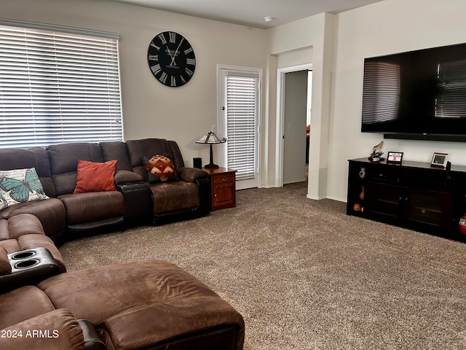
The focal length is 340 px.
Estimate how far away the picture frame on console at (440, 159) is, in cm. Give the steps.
Edges: (431, 158), (448, 160)
True size ≈ 18.2 cm
Size in the image = √((448 - 431)² + (160 - 158)²) = 17 px
Depth = focal length · true size / size in the image = 340 · 18.2 / 17 = 364.0 cm
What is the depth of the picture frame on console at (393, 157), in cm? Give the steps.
Edges: (386, 157), (402, 157)
True size ≈ 19.1 cm
Size in the image = 402 - 386 = 16 px
Depth = focal length · true size / size in the image = 340 · 19.1 / 16 = 405.9 cm
